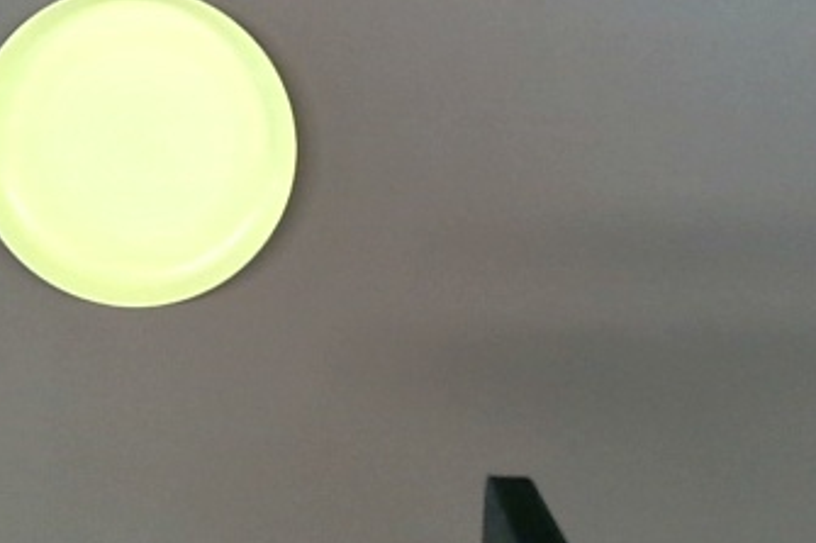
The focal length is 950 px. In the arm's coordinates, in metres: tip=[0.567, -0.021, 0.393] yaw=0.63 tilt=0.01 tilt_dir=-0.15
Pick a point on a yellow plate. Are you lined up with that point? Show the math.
Yellow plate: at (130, 118)
Going straight down, the gripper lands at: (247, 177)
Offset right in the image ≈ -0.066 m
Offset up in the image ≈ 0.035 m
Image right, in the arm's axes = (cos(yaw), sin(yaw)) = (cos(0.63), sin(0.63)) = (0.808, 0.589)
Image up, in the arm's axes = (-sin(yaw), cos(yaw)) = (-0.589, 0.808)
Move = offset right × image right + offset up × image up = -0.066 × (0.808, 0.589) + 0.035 × (-0.589, 0.808) = (-0.074, -0.011) m
Goal = tip + move = (0.567, -0.021) + (-0.074, -0.011) = (0.493, -0.032) m
Length of the move = √((-0.074)² + (-0.011)²) = 0.075 m
Lined up (within 0.02 m)? 0.075 ≥ 0.02, so no
